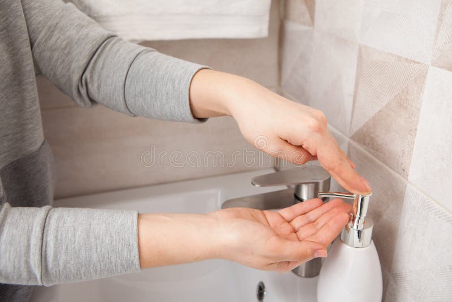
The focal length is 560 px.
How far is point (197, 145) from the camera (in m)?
0.962
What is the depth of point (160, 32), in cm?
81.3
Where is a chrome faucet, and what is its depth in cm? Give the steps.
Location: (288, 198)
Edges: (279, 171), (313, 276)
Size in pixels = √((313 - 279)² + (276 - 171)²) = 110 px
Physical size ≈ 14.2 cm
Distance from the camera = focal length × physical size / size in pixels = 560 × 14.2 / 110 = 72.3 cm
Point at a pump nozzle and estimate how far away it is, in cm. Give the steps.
Location: (356, 219)
Edges: (346, 193), (365, 246)
Size in pixels = √((365 - 346)² + (246 - 193)²) = 56 px
Physical size ≈ 6.2 cm
Distance from the camera = focal length × physical size / size in pixels = 560 × 6.2 / 56 = 62.0 cm
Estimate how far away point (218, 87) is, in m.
0.668
